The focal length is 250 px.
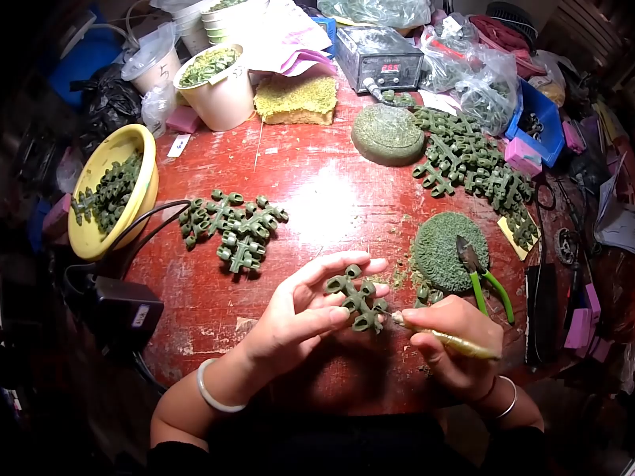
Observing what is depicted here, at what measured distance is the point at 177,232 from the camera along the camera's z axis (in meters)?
0.329

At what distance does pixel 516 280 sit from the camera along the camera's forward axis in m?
0.274

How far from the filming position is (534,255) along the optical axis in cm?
28.1

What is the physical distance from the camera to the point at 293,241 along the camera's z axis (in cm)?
31.3

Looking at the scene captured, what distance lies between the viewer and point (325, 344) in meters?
0.278

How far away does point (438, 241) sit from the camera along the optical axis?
10.87 inches

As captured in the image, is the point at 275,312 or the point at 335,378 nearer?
the point at 275,312

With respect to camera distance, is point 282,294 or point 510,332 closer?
point 282,294

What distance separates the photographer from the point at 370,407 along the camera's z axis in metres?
0.249

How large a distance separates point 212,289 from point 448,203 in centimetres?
35.0

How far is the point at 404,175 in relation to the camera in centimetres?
32.8

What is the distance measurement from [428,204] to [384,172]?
0.077 meters

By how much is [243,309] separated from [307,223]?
139mm

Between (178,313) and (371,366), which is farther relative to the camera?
(178,313)

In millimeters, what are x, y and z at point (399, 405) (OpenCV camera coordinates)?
(100, 216, 246)

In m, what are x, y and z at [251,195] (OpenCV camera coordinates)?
(-0.093, -0.060, 0.334)

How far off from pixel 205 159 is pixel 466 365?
1.432 feet

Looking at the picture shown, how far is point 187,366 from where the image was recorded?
27.9 centimetres

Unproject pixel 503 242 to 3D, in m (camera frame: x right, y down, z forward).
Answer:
(0.279, 0.003, 0.292)

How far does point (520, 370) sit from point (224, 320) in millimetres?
441

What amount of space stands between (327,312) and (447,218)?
20.8 cm
